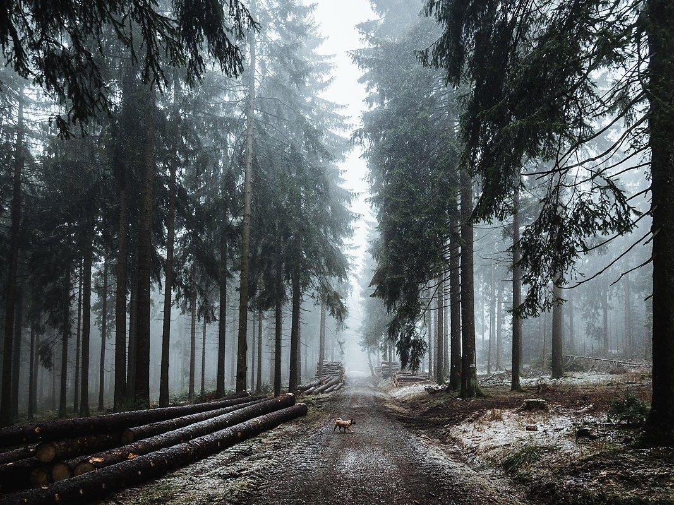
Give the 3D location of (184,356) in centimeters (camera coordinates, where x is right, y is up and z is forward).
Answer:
(-1934, -1322, 4426)

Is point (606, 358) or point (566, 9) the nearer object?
point (566, 9)

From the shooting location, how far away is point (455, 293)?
45.6ft

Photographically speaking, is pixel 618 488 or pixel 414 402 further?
pixel 414 402

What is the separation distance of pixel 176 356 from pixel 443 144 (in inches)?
2548

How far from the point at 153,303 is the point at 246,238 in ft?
67.4

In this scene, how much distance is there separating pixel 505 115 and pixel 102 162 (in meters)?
15.9

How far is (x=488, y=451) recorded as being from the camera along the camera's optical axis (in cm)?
630

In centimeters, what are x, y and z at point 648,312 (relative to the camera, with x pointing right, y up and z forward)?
(2285, -437, 2547)

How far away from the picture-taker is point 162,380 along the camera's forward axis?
13.9m

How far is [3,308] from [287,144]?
22.1m

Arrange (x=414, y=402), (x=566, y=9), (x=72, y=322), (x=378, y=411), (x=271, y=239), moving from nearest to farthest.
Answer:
(x=566, y=9) < (x=378, y=411) < (x=414, y=402) < (x=271, y=239) < (x=72, y=322)

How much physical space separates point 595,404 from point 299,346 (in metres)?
22.9

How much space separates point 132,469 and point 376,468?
142 inches

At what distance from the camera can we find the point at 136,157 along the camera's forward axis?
43.2 ft

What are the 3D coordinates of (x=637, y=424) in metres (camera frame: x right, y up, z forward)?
(4.75, -2.72, 5.49)

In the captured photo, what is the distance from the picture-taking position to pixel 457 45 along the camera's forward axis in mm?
7119

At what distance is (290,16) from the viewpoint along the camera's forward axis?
17506mm

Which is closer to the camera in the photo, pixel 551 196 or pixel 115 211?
pixel 551 196

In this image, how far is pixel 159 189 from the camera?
14.7m

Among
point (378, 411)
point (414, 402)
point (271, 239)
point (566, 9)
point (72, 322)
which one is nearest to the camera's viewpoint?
point (566, 9)

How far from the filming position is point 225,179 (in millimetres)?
15875

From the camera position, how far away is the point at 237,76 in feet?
21.5
